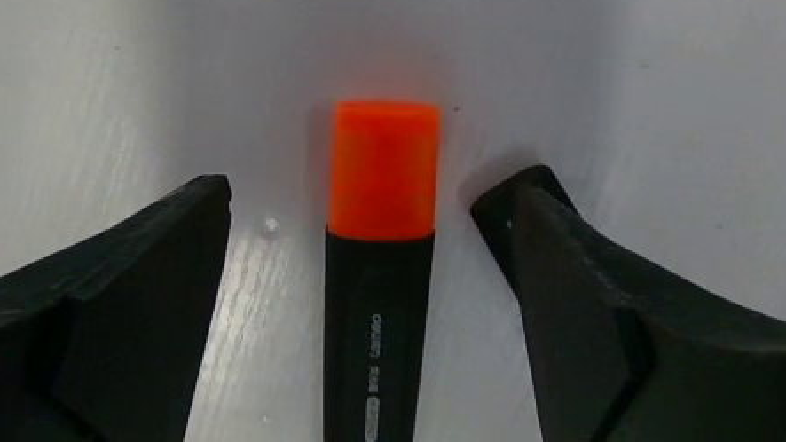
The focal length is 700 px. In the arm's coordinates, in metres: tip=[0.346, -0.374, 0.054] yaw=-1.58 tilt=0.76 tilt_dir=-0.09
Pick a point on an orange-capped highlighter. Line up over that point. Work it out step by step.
Orange-capped highlighter: pixel (384, 167)
Where the gripper would land: (363, 182)
Gap right in the picture ≈ 0.005 m
Gap up in the picture ≈ 0.003 m
Picture right, in the arm's axes = (cos(yaw), sin(yaw)) = (cos(-1.58), sin(-1.58)) = (-0.009, -1.000)
Picture up, in the arm's axes = (-sin(yaw), cos(yaw)) = (1.000, -0.009)
Move = gap right × picture right + gap up × picture up = 0.005 × (-0.009, -1.000) + 0.003 × (1.000, -0.009) = (0.003, -0.005) m
Goal = tip + move = (0.346, -0.374) + (0.003, -0.005) = (0.349, -0.379) m
Length of the move = √(0.003² + (-0.005)²) = 0.006 m
Lined up already (within 0.02 m)? 0.006 < 0.02, so yes
